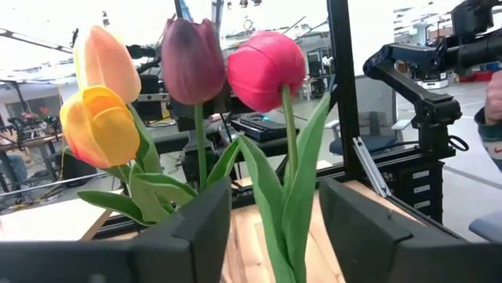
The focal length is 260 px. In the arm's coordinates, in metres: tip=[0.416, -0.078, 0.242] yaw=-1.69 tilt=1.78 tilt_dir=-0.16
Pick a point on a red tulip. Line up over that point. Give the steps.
Red tulip: at (265, 69)
Going straight down, the gripper lands at: (288, 264)
Offset right in the image ≈ 0.004 m
Offset up in the image ≈ 0.022 m
Image right, in the arm's axes = (cos(yaw), sin(yaw)) = (cos(-1.69), sin(-1.69)) = (-0.119, -0.993)
Image up, in the arm's axes = (-sin(yaw), cos(yaw)) = (0.993, -0.119)
Move = offset right × image right + offset up × image up = 0.004 × (-0.119, -0.993) + 0.022 × (0.993, -0.119) = (0.021, -0.007) m
Target = tip + move = (0.416, -0.078) + (0.021, -0.007) = (0.437, -0.085) m
Distance to move = √(0.021² + (-0.007)²) = 0.022 m
Lined up before the move (within 0.02 m)? 0.022 ≥ 0.02, so no
